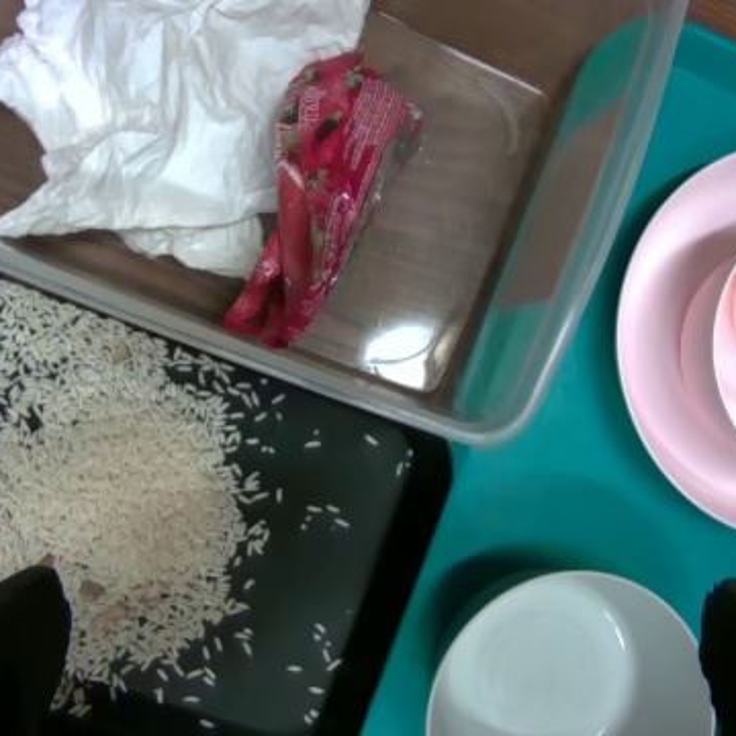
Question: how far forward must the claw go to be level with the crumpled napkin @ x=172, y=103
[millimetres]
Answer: Approx. 209 millimetres.

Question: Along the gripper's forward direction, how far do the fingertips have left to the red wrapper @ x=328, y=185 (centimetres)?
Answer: Roughly 18.4 centimetres ahead of the tips.

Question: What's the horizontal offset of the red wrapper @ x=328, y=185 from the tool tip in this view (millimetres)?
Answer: From here, 22 millimetres to the left.

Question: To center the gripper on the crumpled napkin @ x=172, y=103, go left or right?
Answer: That's left.

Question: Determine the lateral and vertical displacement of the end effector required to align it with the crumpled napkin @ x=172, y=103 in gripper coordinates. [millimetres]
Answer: It's 85 millimetres to the left and 52 millimetres up in the gripper's frame.

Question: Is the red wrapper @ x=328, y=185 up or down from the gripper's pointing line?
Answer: For pointing at the red wrapper @ x=328, y=185, the required vertical shift in the tool frame is up.

